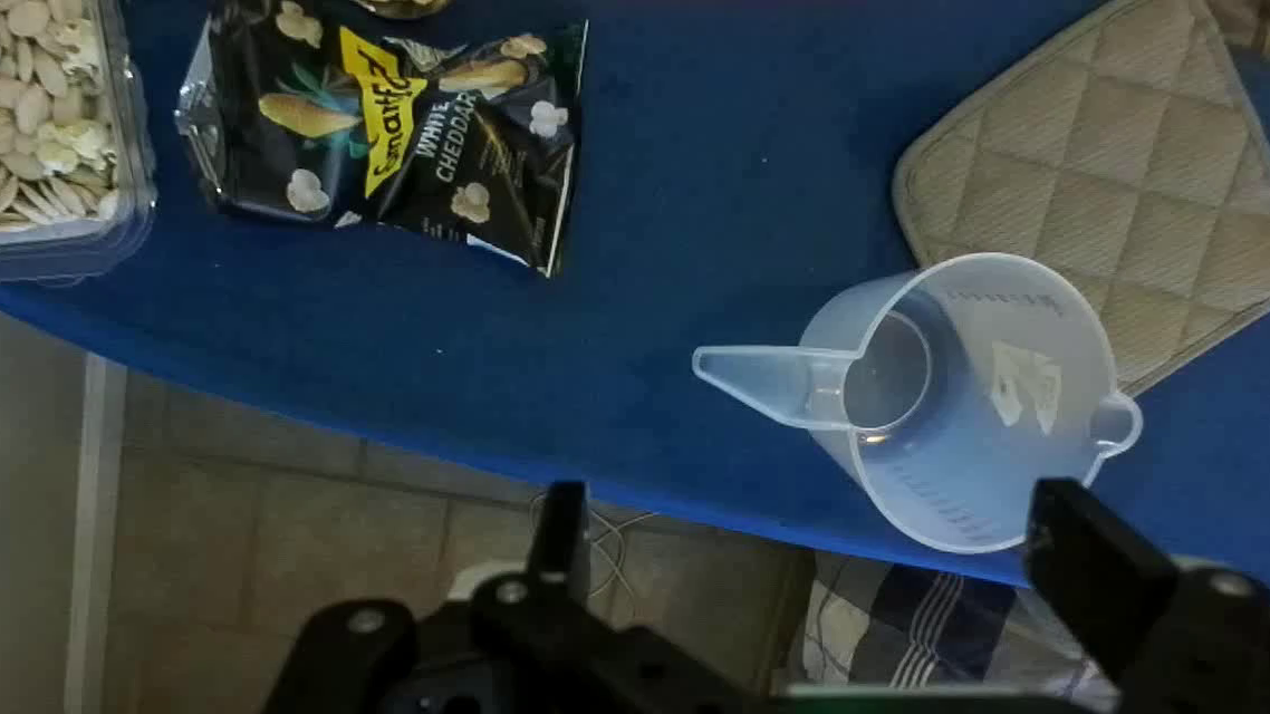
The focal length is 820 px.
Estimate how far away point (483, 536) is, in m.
1.389
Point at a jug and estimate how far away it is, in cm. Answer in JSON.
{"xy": [943, 380], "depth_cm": 48.9}
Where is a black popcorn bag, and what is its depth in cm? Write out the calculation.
Location: (347, 124)
Endpoints: (176, 112), (574, 150)
Span in the image = √((574 - 176)² + (150 - 112)²) = 400 px
True span ≈ 18.2 cm
Depth = focal length · true span / span in the image = 820 · 18.2 / 400 = 37.3 cm
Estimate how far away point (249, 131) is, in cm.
36.6
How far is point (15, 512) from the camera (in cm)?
102.9
